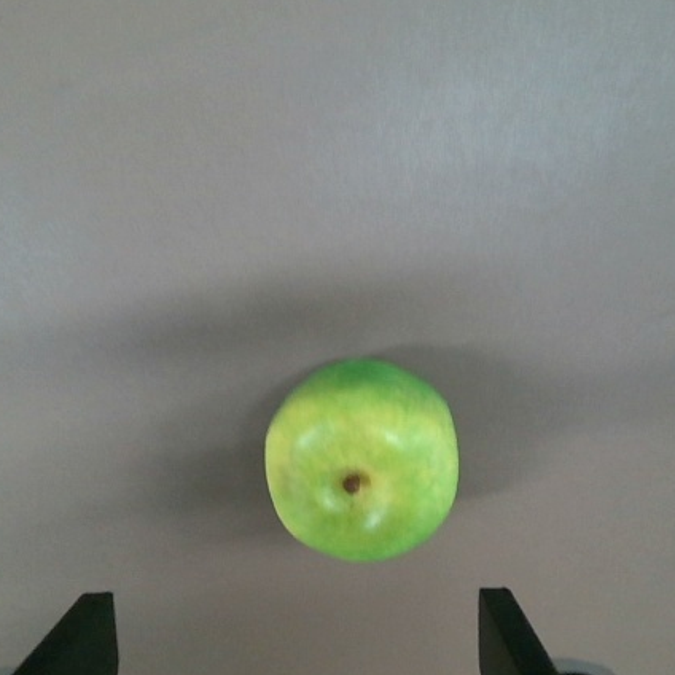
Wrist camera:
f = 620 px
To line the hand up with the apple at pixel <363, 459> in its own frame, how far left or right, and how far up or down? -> 2.1 cm to the right, then 2.2 cm up.
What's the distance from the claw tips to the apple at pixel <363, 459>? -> 7.2 cm.
